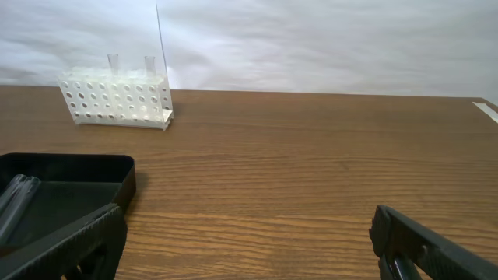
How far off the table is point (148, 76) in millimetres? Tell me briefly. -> It's 90 millimetres up.
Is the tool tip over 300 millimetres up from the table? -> no
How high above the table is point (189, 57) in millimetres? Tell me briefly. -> Its height is 81 millimetres.
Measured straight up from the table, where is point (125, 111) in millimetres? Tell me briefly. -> It's 32 millimetres up.
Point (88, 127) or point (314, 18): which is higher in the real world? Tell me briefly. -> Point (314, 18) is higher.
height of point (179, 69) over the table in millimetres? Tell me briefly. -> Its height is 52 millimetres.
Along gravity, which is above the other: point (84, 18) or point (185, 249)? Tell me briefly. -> Point (84, 18) is higher.
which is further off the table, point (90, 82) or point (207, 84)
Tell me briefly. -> It's point (90, 82).
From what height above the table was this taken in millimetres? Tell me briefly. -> It's 248 millimetres up.
